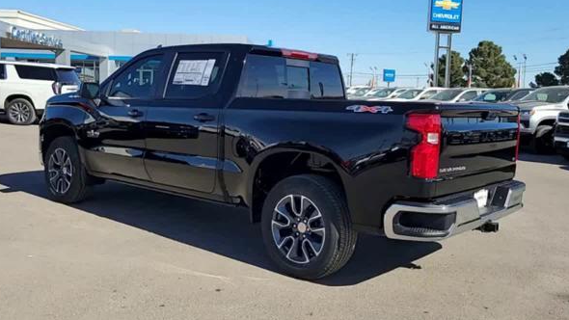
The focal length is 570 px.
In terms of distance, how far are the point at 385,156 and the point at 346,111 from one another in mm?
470

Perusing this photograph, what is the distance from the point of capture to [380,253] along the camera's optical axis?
17.8 ft

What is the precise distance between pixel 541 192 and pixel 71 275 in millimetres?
7349

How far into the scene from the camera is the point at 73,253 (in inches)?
201

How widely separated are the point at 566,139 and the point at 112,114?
10.3 m

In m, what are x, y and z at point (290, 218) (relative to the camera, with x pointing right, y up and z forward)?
(0.05, -0.47, 4.59)

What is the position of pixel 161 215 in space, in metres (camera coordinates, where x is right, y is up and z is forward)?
(-1.44, -0.65, 6.61)

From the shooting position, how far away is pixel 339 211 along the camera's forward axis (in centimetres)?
428

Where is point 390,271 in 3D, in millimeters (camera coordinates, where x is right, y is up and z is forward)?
(910, -961, 4896)

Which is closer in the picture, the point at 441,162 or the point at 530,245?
the point at 441,162

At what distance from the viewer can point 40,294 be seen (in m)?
4.13

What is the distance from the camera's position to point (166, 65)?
573 centimetres

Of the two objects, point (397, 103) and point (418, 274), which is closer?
point (397, 103)

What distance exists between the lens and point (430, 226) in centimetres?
398

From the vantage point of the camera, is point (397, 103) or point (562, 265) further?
point (562, 265)

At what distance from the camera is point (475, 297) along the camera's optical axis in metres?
4.33

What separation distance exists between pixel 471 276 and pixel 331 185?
1504 millimetres

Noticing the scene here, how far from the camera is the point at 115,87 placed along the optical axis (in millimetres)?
6262

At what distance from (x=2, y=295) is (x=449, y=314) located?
3213mm

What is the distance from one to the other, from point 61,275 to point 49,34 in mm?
51612

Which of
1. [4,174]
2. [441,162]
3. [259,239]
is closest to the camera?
[441,162]

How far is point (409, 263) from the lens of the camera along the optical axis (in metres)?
5.13

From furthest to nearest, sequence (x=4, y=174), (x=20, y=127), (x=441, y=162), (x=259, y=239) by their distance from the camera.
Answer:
(x=20, y=127), (x=4, y=174), (x=259, y=239), (x=441, y=162)
